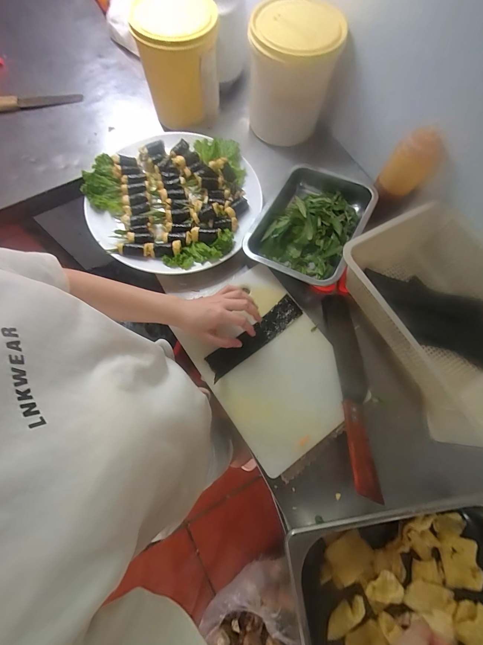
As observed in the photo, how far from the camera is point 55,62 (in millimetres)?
750

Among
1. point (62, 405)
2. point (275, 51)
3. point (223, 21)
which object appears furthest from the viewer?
point (223, 21)

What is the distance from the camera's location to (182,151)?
1.930 feet

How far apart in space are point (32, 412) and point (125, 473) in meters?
0.07

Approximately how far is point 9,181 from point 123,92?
0.37 m

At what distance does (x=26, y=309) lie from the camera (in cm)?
22.7

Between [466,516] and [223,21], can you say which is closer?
[466,516]

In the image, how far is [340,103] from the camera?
632mm

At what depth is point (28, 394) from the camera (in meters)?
0.19

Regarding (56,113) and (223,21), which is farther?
(56,113)

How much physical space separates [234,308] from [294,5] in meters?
0.56

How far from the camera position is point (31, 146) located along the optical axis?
668 mm

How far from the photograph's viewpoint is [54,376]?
215mm

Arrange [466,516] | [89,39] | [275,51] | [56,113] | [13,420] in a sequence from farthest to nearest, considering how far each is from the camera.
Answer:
[89,39], [56,113], [275,51], [466,516], [13,420]

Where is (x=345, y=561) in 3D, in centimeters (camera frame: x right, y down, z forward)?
(14.3, 32.9, 38.5)

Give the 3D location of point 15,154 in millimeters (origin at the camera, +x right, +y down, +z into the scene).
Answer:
(-525, -391, 650)

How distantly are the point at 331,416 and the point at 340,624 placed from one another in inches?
10.36

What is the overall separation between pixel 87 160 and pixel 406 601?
100.2 centimetres

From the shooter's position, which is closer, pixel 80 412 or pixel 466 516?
pixel 80 412

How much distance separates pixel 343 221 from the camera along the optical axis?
0.55 meters

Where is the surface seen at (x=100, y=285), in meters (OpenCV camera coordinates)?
(-0.212, -0.055, 0.421)

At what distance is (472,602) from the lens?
14.96 inches

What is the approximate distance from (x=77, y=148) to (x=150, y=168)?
24.0cm
